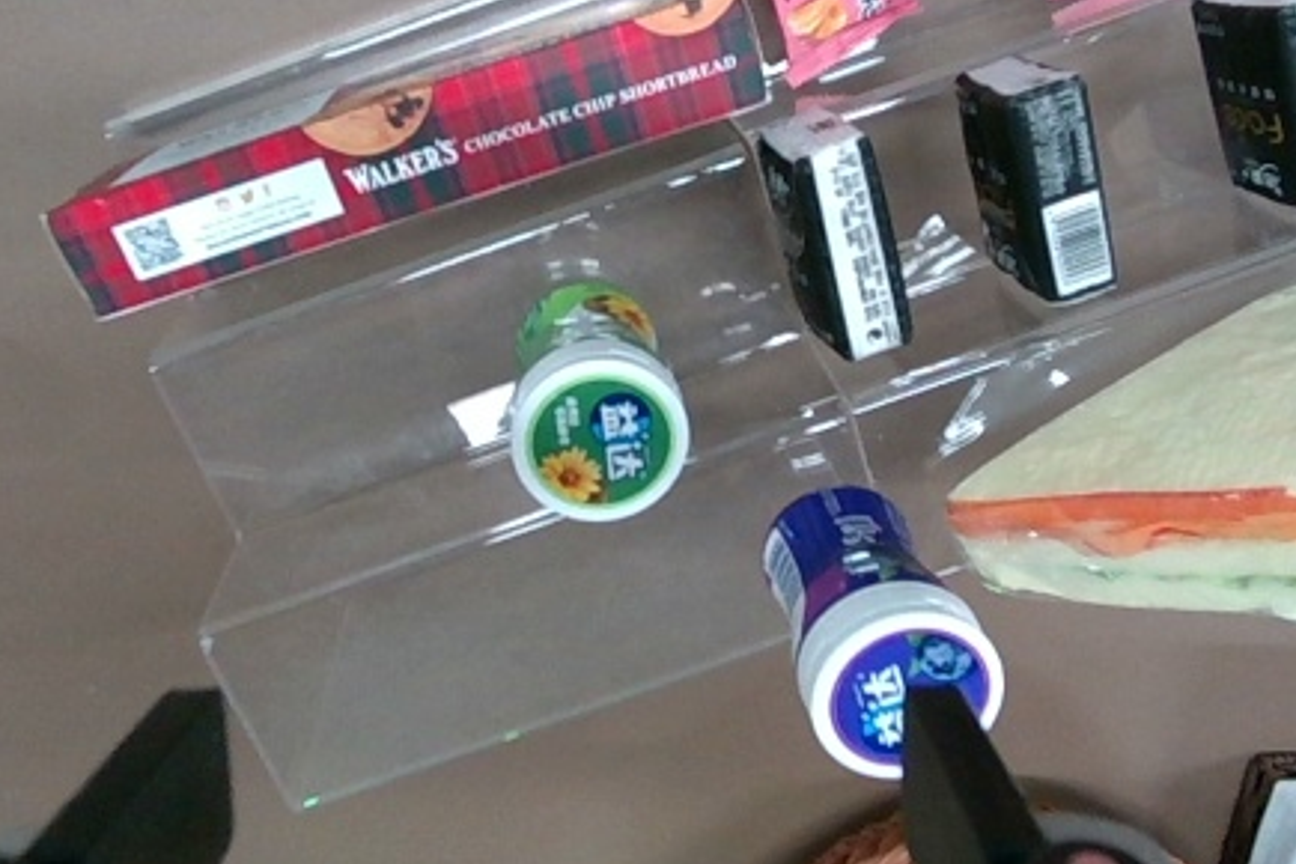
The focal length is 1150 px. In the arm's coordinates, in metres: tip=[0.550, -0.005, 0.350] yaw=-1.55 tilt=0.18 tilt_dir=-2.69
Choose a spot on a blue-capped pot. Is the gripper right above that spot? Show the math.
Blue-capped pot: at (880, 642)
Going straight down, the gripper lands at: (562, 200)
Gap right in the picture ≈ 0.080 m
Gap up in the picture ≈ -0.082 m
Picture right, in the arm's axes = (cos(yaw), sin(yaw)) = (cos(-1.55), sin(-1.55)) = (0.021, -1.000)
Picture up, in the arm's axes = (-sin(yaw), cos(yaw)) = (1.000, 0.021)
Move = gap right × picture right + gap up × picture up = 0.080 × (0.021, -1.000) + (-0.082) × (1.000, 0.021) = (-0.080, -0.082) m
Target = tip + move = (0.550, -0.005) + (-0.080, -0.082) = (0.470, -0.087) m
Distance to move = √((-0.080)² + (-0.082)²) = 0.115 m
Lined up (within 0.02 m)? 0.115 ≥ 0.02, so no
